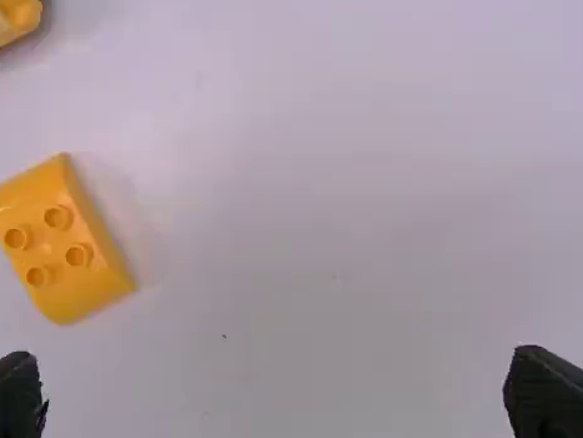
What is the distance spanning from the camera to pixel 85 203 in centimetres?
18.6

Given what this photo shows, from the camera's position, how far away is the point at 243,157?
201 millimetres

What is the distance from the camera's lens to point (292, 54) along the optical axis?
0.652 feet

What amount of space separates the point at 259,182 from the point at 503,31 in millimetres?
122

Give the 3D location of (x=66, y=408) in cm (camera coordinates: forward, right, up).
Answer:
(20.4, -9.4, -7.9)

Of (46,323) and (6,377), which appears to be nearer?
(6,377)

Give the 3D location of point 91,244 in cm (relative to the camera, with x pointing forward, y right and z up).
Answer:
(17.7, -7.3, -0.9)

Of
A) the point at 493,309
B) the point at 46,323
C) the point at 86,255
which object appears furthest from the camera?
the point at 493,309

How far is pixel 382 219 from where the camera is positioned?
21.0cm

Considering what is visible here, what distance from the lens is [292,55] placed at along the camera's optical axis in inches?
7.83

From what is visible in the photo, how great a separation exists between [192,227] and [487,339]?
13.8 cm

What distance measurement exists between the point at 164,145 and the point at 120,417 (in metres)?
0.115

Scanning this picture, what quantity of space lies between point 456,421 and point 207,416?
110 millimetres

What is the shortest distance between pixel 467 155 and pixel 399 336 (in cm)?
8.3

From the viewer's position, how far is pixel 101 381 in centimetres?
20.4

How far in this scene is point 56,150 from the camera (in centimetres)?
19.2

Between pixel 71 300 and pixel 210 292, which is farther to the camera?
pixel 210 292

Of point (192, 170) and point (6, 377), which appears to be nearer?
point (6, 377)

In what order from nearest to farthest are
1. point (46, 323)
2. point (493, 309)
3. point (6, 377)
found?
point (6, 377), point (46, 323), point (493, 309)

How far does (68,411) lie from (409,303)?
0.151 metres

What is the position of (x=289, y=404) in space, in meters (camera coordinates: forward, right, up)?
(0.214, -0.001, -0.080)

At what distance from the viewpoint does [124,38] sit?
191 millimetres

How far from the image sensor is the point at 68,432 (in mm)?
205
